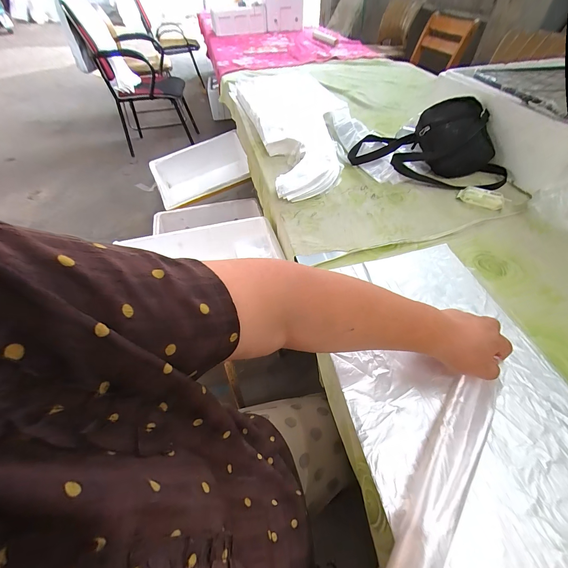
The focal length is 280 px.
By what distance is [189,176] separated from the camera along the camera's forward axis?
1.69 m

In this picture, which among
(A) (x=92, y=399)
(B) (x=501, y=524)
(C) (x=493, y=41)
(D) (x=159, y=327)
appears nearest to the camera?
(A) (x=92, y=399)

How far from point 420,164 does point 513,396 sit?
57.8 centimetres

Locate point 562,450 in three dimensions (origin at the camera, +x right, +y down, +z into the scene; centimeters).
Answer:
(33.5, 20.0, 33.3)

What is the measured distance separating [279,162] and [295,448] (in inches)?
29.36

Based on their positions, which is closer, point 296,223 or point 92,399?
point 92,399

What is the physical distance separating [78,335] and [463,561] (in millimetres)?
400

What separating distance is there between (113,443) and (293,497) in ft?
0.97

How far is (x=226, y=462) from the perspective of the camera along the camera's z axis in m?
0.27

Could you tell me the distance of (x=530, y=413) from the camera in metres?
0.36

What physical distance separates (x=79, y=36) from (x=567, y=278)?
235.5 centimetres

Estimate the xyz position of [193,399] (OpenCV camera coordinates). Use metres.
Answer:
(-0.072, 0.092, 0.220)

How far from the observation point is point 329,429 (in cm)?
45.5

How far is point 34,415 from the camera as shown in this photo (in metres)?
0.12

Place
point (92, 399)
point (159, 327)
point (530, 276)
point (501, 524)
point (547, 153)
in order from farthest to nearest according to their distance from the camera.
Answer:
point (547, 153), point (530, 276), point (501, 524), point (159, 327), point (92, 399)

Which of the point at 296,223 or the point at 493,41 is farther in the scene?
the point at 493,41

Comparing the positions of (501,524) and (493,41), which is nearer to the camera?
(501,524)

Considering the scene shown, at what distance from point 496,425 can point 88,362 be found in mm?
450

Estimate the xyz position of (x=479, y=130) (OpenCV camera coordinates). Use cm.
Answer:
(48.3, -37.9, 68.3)

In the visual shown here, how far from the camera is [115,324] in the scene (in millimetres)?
155

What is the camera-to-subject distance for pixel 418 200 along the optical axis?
26.27 inches

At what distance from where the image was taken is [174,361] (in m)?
0.19

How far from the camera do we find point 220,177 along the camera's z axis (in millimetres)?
1800
